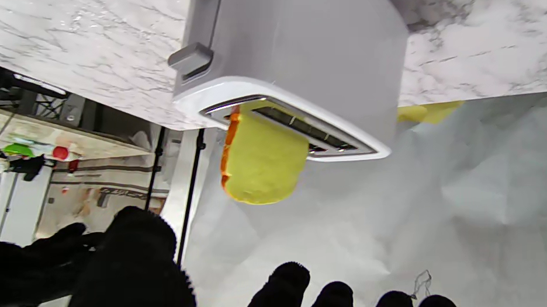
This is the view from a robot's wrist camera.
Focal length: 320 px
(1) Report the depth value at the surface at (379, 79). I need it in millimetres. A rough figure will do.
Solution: 302 millimeters
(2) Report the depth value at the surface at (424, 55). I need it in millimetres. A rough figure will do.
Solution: 430 millimeters
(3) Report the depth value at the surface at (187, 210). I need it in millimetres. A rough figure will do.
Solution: 1189 millimeters
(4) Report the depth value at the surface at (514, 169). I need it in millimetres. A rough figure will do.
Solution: 705 millimeters
